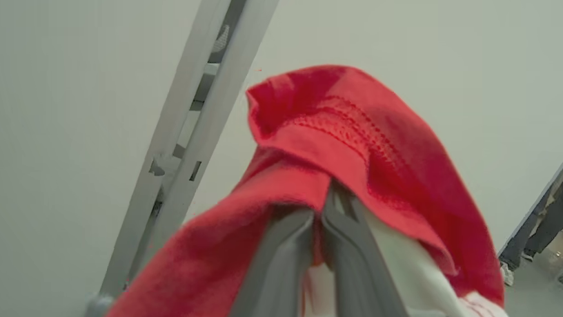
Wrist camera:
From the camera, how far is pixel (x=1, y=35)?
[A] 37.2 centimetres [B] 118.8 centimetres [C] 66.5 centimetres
[A] 37.2 centimetres
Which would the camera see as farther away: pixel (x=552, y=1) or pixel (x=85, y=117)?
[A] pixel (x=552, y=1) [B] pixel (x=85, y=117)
[A] pixel (x=552, y=1)
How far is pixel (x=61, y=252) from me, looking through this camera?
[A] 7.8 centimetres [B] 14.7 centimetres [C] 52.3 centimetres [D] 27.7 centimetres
[C] 52.3 centimetres
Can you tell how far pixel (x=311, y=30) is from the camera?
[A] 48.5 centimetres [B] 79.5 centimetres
[A] 48.5 centimetres
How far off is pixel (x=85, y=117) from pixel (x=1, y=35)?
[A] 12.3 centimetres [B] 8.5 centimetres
[A] 12.3 centimetres
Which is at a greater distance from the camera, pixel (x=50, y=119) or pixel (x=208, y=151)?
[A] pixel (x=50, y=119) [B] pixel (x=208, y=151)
[B] pixel (x=208, y=151)
